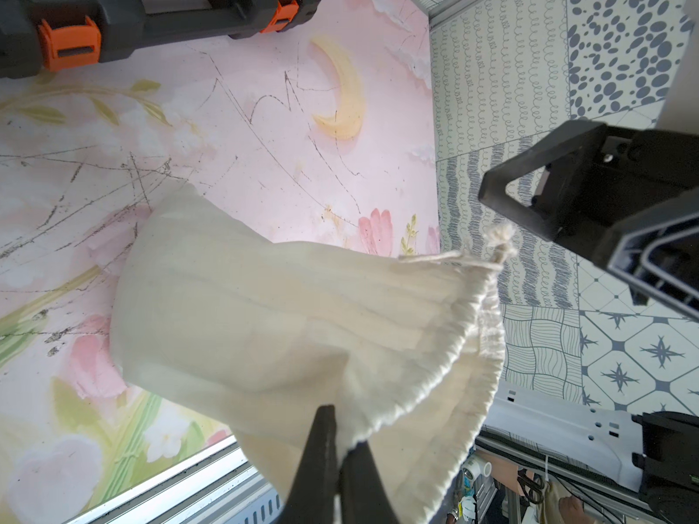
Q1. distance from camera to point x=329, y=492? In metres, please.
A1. It's about 0.064 m away.

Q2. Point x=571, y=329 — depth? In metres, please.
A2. I'd say 0.651 m.

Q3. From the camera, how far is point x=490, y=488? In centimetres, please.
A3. About 97.0 cm.

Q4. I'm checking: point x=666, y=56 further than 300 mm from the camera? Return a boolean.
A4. true

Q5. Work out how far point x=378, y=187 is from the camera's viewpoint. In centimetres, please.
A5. Depth: 56.8 cm.

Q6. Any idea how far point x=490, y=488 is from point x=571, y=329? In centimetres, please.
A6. They're about 62.8 cm apart.

